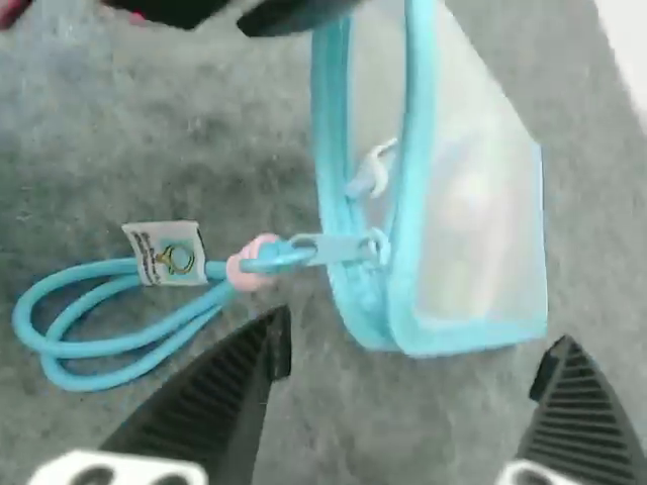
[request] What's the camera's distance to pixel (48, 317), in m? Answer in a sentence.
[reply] Pixel (48, 317) sits 0.176 m from the camera.
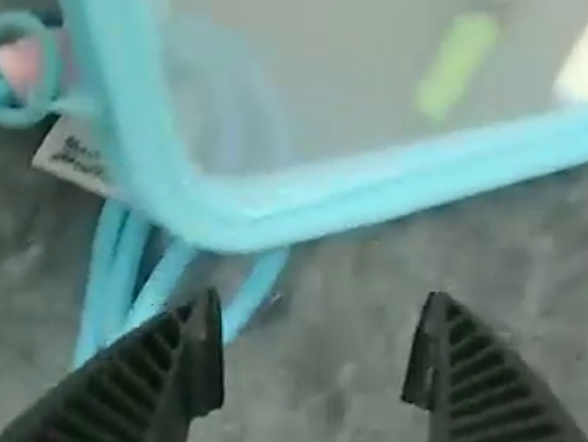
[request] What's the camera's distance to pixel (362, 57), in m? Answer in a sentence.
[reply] Pixel (362, 57) sits 0.180 m from the camera.
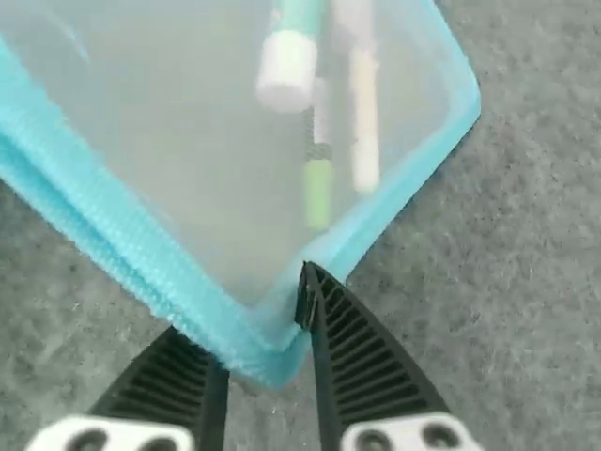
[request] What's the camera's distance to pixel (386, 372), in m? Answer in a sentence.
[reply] Pixel (386, 372) sits 0.093 m from the camera.
